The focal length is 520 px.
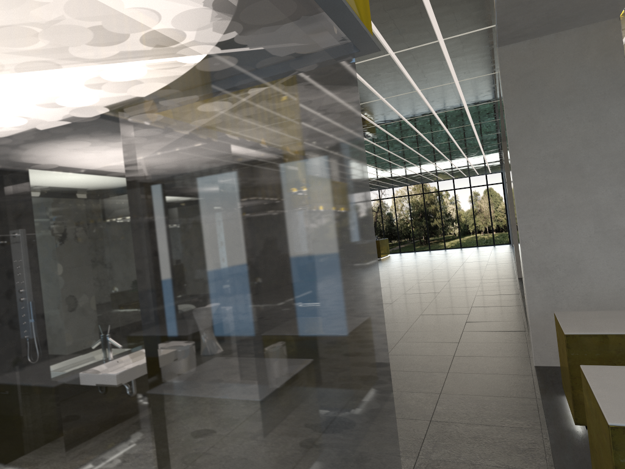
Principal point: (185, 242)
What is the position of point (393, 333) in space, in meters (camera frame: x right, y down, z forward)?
(4.99, 2.18, 12.55)

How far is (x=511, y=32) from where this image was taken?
318 inches

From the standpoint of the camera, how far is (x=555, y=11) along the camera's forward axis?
7.40 m

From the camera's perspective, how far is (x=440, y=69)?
38.0 ft

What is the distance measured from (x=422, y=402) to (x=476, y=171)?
37179 millimetres

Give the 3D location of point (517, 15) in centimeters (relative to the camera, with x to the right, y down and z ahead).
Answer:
(473, -323, 741)

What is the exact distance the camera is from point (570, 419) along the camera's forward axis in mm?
6351

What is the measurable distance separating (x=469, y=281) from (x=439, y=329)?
403 inches

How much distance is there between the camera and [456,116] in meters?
17.2

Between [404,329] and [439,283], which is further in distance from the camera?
[439,283]

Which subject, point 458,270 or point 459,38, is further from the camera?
point 458,270

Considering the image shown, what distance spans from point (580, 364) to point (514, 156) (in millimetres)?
4117

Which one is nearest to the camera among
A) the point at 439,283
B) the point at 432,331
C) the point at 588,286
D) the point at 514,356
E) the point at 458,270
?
the point at 588,286

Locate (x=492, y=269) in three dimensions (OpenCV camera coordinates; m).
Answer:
(14.56, 1.26, 24.77)

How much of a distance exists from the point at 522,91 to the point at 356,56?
6.51 meters

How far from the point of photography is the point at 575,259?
8341mm

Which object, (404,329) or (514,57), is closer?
(514,57)

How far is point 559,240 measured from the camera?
843cm

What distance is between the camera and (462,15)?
8588mm

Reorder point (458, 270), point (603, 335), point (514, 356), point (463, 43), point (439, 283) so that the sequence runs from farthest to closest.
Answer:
point (458, 270) > point (439, 283) > point (463, 43) > point (514, 356) > point (603, 335)

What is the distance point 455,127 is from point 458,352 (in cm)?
1209

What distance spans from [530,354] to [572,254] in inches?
82.8

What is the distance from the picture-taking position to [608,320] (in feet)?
20.8
